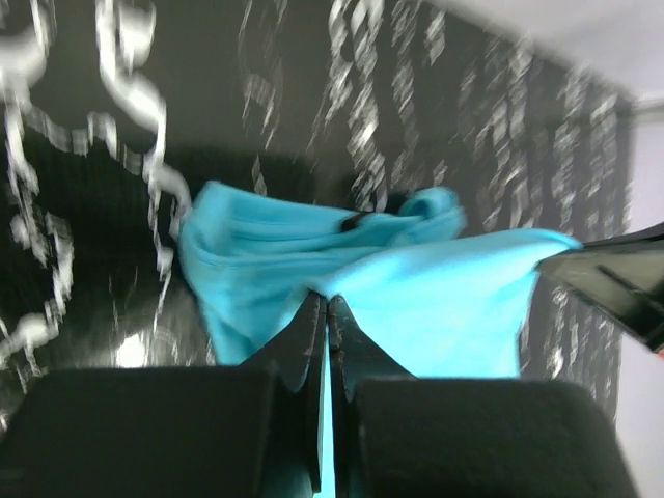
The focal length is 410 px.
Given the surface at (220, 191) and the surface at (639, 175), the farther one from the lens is the surface at (639, 175).
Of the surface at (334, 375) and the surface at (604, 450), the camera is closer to the surface at (604, 450).
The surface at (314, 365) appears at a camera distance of 3.2 inches.
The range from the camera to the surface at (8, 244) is 5.9 inches.
